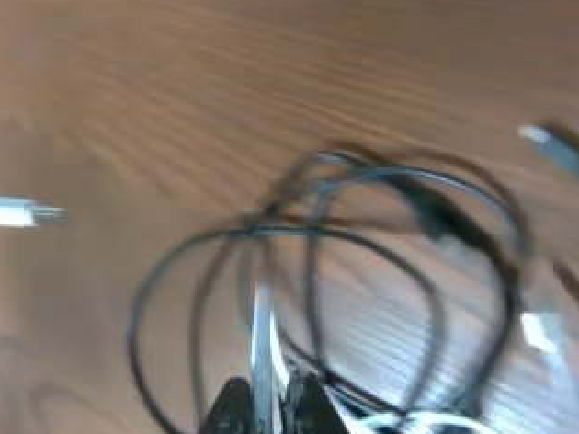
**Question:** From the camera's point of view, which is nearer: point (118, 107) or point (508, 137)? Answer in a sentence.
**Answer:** Point (118, 107) and point (508, 137) differ in depth, and the closer of them is point (508, 137).

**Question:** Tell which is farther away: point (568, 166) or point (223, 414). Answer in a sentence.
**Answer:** Depth comparison of point (568, 166) and point (223, 414): the farther is point (568, 166).

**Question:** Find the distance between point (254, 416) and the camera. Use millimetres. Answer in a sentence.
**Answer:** Looking through the camera, point (254, 416) is about 78 mm away.

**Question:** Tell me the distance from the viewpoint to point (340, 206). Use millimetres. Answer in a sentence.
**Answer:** Point (340, 206) has a depth from the camera of 347 mm.

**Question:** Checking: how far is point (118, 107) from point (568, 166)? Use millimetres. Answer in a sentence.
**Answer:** The actual distance between point (118, 107) and point (568, 166) is close to 323 mm.

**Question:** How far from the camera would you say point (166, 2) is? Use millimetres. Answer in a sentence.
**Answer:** In camera coordinates, point (166, 2) has a depth of 431 mm.

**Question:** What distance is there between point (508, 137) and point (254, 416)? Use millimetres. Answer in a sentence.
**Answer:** Taking depth into account, point (508, 137) and point (254, 416) are 252 mm apart.

